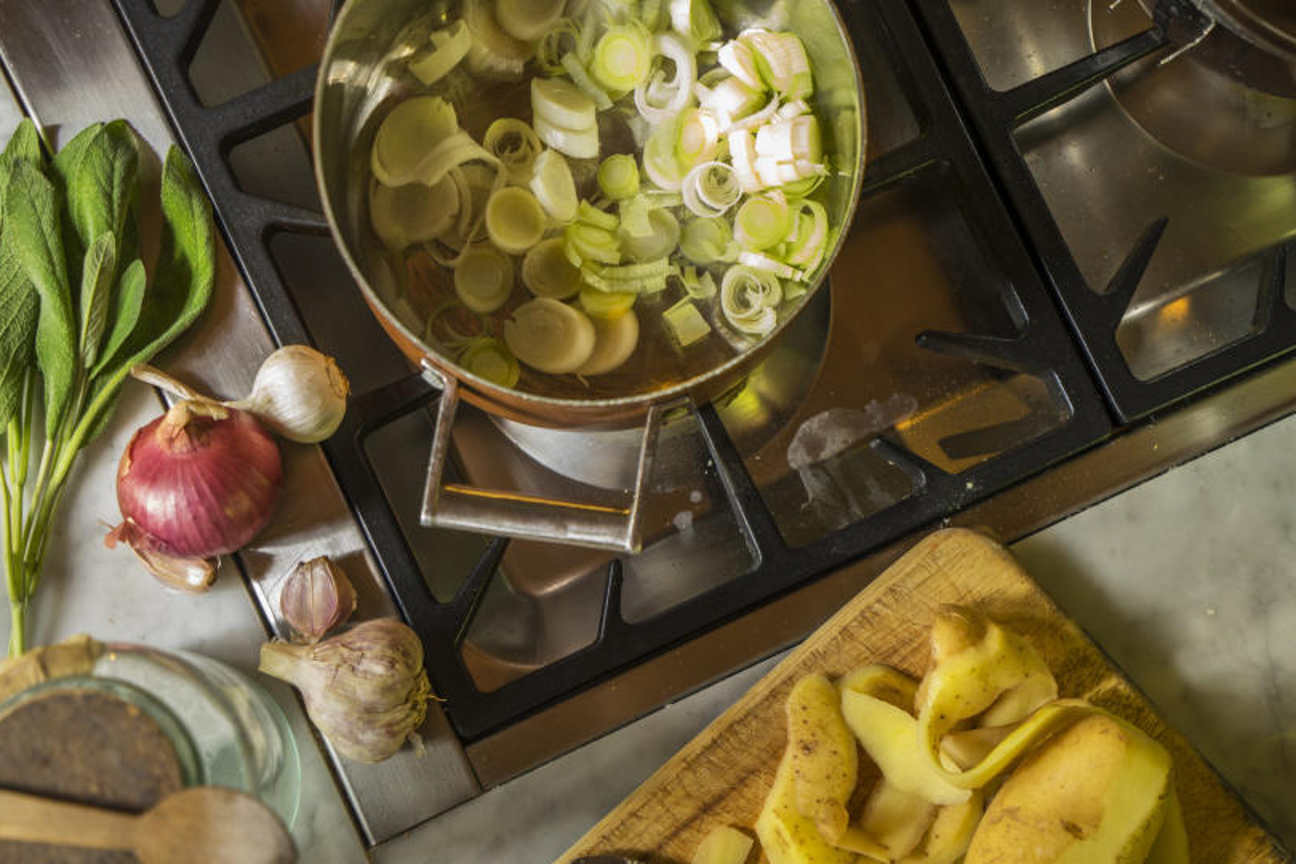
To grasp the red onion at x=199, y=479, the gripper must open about 0.064 m.
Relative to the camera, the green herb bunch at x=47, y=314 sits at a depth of 0.597 m.
